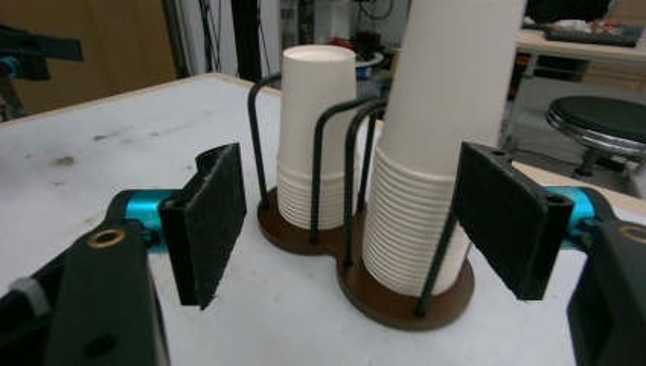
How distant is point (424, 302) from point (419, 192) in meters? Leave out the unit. 0.079
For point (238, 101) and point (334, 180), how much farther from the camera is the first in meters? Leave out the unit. 0.319
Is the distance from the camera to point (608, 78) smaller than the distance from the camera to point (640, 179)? No
